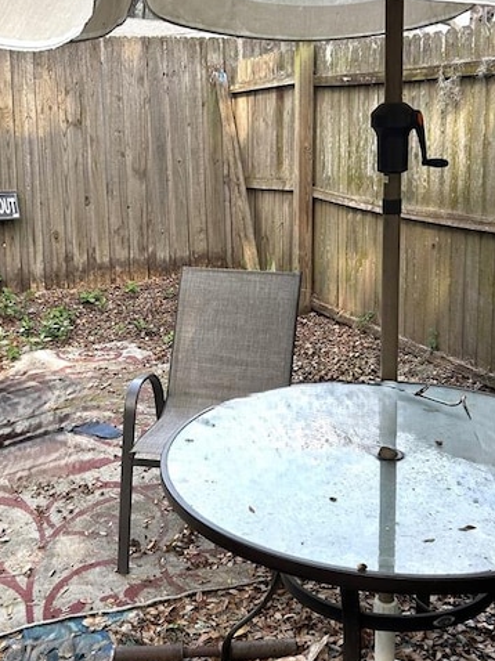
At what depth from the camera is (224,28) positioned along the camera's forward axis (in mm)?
2580

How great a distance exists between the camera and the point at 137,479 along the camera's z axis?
10.7 feet

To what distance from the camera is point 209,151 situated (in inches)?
257

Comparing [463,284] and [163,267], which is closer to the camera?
[463,284]

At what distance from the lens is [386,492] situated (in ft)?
5.47

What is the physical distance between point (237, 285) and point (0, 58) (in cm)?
368

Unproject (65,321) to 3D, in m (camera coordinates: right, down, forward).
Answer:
(-1.34, -0.07, 5.57)

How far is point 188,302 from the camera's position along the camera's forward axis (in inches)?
128

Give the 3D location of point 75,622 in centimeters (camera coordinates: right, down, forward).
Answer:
(-52, 87, 233)

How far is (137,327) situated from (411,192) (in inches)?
86.7

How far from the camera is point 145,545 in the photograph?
109 inches

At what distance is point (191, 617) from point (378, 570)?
3.85 ft

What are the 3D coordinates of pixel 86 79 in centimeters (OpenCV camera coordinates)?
(-130, -204, 599)

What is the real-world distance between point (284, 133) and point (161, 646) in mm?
4356

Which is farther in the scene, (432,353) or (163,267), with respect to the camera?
(163,267)

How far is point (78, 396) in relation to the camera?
4235mm

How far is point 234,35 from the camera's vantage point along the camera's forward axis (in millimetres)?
2656

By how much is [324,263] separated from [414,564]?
171 inches

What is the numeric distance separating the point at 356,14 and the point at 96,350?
308 centimetres

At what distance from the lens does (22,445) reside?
3576mm

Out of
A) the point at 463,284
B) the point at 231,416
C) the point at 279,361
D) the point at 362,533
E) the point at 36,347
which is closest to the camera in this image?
the point at 362,533

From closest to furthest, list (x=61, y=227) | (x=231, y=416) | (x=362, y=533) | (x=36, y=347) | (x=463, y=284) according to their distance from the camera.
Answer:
(x=362, y=533) < (x=231, y=416) < (x=463, y=284) < (x=36, y=347) < (x=61, y=227)

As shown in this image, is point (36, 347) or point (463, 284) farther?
point (36, 347)
